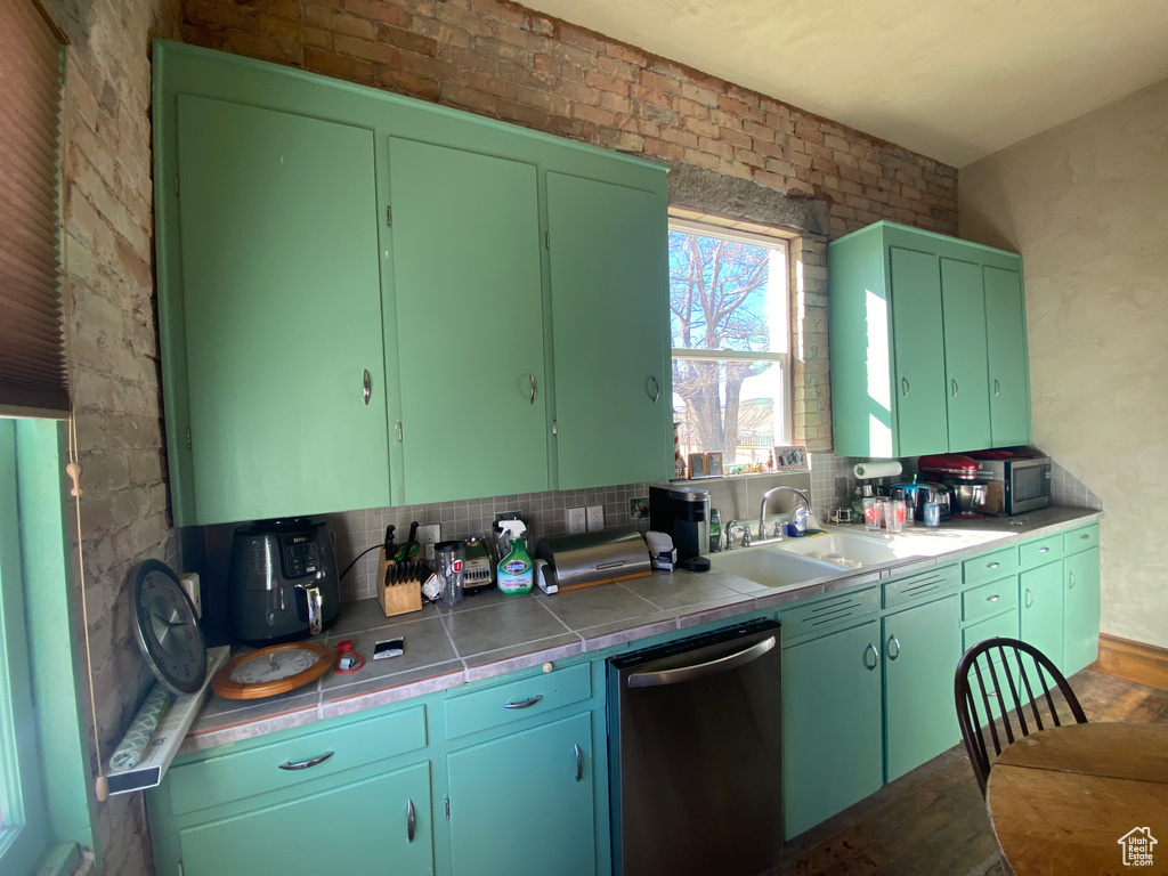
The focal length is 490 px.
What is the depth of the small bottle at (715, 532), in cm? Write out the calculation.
Edge pixels: (715, 508), (715, 552)
Actual size ≈ 21.1 cm
Size in pixels = 552 − 508 = 44 px
Depth = focal length × actual size ÷ size in pixels = 490 × 21.1 ÷ 44 = 235.0 cm
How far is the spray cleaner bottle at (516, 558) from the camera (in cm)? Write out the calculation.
Edge pixels: (515, 520), (515, 595)
Actual size ≈ 27.4 cm
Size in pixels = 595 − 520 = 75 px
Depth = focal length × actual size ÷ size in pixels = 490 × 27.4 ÷ 75 = 179.0 cm
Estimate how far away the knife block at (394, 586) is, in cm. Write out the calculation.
Edge pixels: (383, 548), (391, 617)
Actual size ≈ 23.0 cm
Size in pixels = √((391 − 383)² + (617 − 548)²) = 69 px
Depth = focal length × actual size ÷ size in pixels = 490 × 23.0 ÷ 69 = 163.3 cm
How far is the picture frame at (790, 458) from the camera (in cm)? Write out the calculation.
Edge pixels: (773, 458), (807, 458)
Actual size ≈ 19.5 cm
Size in pixels = 807 − 773 = 34 px
Depth = focal length × actual size ÷ size in pixels = 490 × 19.5 ÷ 34 = 281.0 cm
